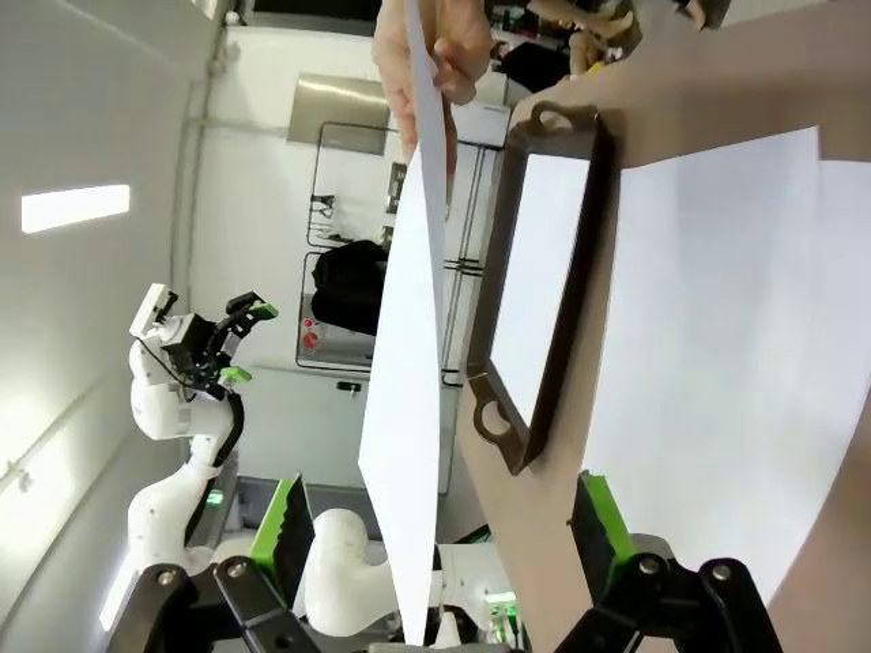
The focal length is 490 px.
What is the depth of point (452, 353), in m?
4.503
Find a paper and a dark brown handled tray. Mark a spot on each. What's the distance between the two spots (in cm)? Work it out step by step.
Paper: pixel (554, 180), depth: about 53.2 cm
Dark brown handled tray: pixel (564, 143), depth: about 50.7 cm
Offset across the image: about 3.7 cm
Depth offset = 53.2 - 50.7 = 2.5 cm
Distance = sqrt(offset across the image^2 + depth offset^2) = sqrt(3.7^2 + 2.5^2) = 4.5 cm
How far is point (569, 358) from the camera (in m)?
0.472
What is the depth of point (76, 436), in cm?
230.2
